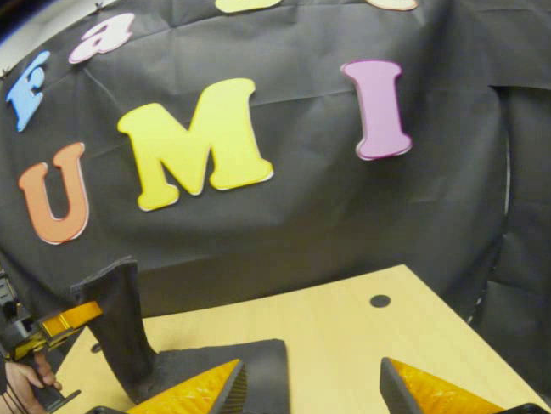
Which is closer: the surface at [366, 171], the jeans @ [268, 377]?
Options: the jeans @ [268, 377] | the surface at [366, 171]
the jeans @ [268, 377]
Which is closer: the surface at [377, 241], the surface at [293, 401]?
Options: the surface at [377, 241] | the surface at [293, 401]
the surface at [293, 401]
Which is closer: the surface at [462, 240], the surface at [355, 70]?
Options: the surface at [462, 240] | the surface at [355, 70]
the surface at [355, 70]
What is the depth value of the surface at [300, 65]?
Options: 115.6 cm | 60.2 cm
60.2 cm
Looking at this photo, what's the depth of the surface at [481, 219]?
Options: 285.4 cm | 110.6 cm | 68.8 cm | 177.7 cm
68.8 cm
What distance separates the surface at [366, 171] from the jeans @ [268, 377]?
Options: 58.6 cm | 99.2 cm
58.6 cm
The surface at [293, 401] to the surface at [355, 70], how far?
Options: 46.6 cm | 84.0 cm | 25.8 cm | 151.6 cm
84.0 cm
